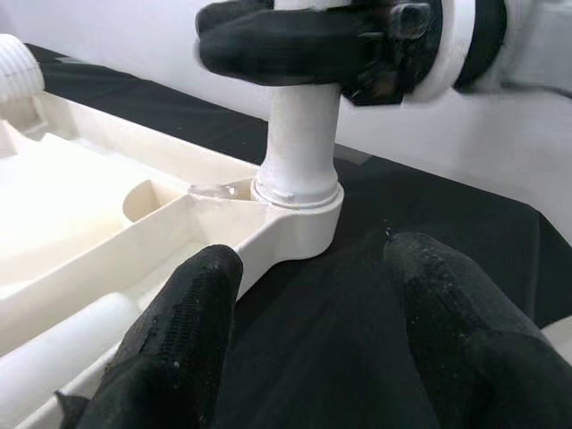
(1) Pixel 323,252: more than 20in from the lens or not?
1) No
2) Yes
Solution: 1)
(2) Pixel 432,189: more than 7in from the lens or not?
1) Yes
2) No
Solution: 1)
(3) Pixel 321,217: more than 20in from the lens or not?
1) Yes
2) No
Solution: 2)
